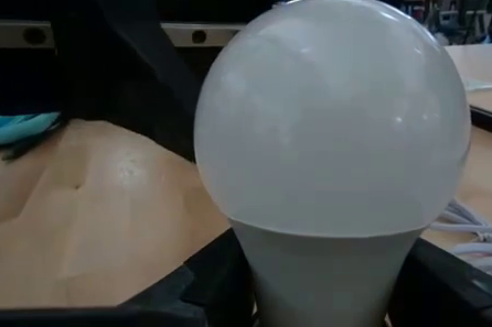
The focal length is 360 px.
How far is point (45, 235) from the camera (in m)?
0.270
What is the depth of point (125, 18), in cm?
12.3
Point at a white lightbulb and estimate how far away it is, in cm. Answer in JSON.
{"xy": [332, 122], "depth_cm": 6.4}
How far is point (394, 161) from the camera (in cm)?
6.4
